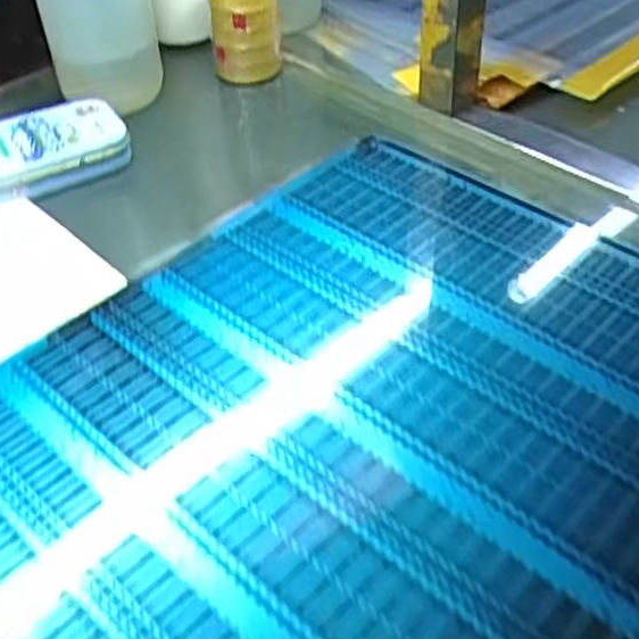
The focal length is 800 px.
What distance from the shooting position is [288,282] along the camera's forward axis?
42.5cm

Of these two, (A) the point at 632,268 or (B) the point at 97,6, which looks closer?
(A) the point at 632,268

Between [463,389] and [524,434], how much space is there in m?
0.035

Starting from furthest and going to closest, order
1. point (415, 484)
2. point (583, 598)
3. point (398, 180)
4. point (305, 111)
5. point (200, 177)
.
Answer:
1. point (200, 177)
2. point (305, 111)
3. point (398, 180)
4. point (415, 484)
5. point (583, 598)

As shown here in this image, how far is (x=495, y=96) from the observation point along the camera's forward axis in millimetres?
564

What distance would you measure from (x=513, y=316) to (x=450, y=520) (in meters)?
0.122

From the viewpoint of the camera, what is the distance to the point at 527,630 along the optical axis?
0.283 metres

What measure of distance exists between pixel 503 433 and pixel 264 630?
13.1 centimetres

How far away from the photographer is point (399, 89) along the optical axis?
0.580 metres

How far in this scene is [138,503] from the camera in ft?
1.075

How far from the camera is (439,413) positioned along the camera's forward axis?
0.355m

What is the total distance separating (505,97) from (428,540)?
14.12 inches

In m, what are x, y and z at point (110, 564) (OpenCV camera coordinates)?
(-0.080, 0.094, 0.306)

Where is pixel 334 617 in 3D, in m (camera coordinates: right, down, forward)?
(0.005, 0.107, 0.288)

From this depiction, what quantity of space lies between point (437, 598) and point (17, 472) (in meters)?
0.181

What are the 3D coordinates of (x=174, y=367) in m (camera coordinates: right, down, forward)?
(-0.069, 0.023, 0.381)

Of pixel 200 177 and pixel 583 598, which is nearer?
pixel 583 598

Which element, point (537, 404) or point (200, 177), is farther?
point (200, 177)

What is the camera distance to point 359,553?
1.007 feet

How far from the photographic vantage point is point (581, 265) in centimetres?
42.3

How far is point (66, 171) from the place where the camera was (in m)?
0.501

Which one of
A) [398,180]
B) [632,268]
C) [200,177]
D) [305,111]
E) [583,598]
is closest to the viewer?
[583,598]

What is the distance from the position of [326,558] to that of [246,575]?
3.1cm
